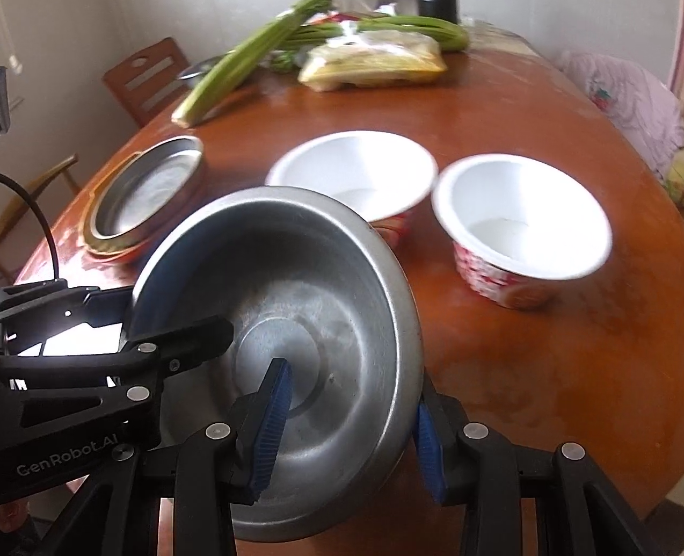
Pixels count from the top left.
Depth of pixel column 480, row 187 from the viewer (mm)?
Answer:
I'd say 207 millimeters.
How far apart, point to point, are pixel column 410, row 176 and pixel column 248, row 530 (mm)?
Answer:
Estimated: 221 millimeters.
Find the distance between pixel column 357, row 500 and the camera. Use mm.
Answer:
Close to 84 millimeters.
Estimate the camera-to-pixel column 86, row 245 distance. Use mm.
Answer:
Close to 249 millimeters.
